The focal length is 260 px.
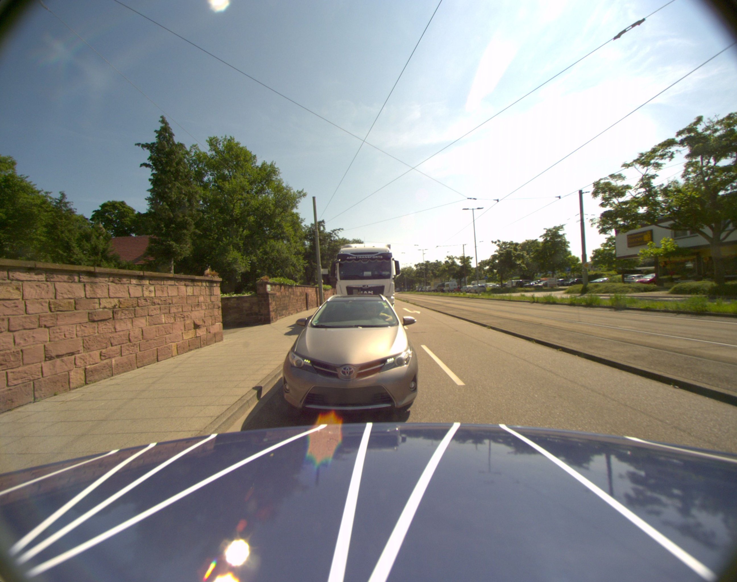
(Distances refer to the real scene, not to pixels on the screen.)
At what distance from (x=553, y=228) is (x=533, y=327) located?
3993 centimetres

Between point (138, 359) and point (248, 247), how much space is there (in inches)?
1018

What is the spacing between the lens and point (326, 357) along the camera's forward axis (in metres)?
3.14

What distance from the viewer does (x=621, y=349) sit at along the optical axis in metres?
5.98

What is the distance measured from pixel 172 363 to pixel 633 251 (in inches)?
1582

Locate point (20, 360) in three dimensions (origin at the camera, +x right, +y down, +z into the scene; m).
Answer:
(-4.66, 0.89, 3.46)

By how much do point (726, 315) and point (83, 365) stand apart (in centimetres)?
1646

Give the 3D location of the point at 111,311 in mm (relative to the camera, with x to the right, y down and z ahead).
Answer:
(-4686, 321, 4687)

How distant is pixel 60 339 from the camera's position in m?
3.92

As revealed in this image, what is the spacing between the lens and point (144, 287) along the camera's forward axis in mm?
5420

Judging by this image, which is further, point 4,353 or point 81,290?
point 81,290

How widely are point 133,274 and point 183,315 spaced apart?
20.2 m

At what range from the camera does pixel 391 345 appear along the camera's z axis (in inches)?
134

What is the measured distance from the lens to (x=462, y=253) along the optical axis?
64.2 meters

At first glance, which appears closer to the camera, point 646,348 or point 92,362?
point 92,362

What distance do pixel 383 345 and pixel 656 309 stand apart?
13351 mm

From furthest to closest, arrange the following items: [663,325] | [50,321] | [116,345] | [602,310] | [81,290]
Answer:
[602,310]
[663,325]
[116,345]
[81,290]
[50,321]

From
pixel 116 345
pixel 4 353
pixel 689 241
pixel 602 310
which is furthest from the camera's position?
pixel 689 241

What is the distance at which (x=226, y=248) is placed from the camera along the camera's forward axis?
77.6ft

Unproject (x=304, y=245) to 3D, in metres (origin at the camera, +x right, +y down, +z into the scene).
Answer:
(-9.57, -7.02, 37.69)

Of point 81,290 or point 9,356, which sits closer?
point 9,356

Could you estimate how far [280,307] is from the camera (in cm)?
1445

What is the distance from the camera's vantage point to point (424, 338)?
8612 millimetres
